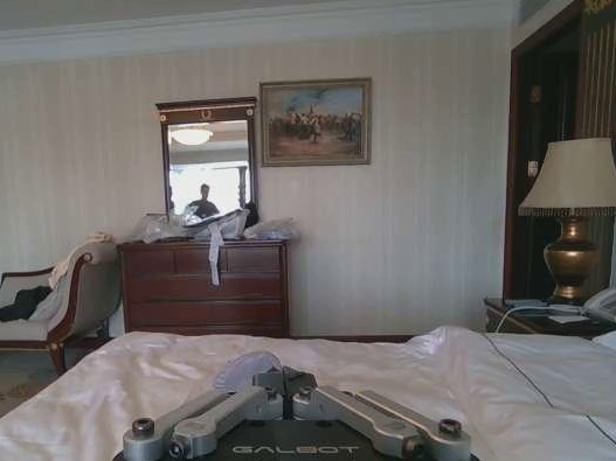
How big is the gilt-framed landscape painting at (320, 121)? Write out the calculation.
True span ~ 79.0 cm
Edge pixels: (261, 123), (369, 120)
Span in pixels = sqrt((369 - 261)**2 + (123 - 120)**2) = 108 px
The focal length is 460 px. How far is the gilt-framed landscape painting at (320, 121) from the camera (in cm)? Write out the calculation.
Distance from the camera = focal length * true span / span in pixels = 460 * 79.0 / 108 = 336.5 cm
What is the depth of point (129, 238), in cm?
329.2
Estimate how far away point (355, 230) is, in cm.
346.9
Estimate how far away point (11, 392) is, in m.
2.87
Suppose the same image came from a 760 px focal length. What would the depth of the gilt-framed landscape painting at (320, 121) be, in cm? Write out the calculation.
Distance from the camera = focal length * true span / span in pixels = 760 * 79.0 / 108 = 555.9 cm
